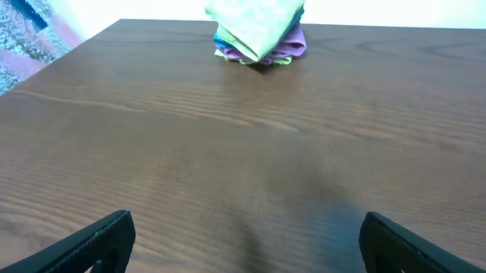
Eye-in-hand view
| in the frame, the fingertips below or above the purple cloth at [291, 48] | Below |
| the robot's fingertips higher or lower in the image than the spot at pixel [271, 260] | Higher |
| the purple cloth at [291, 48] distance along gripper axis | 37.4 centimetres |
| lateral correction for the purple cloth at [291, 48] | Right |
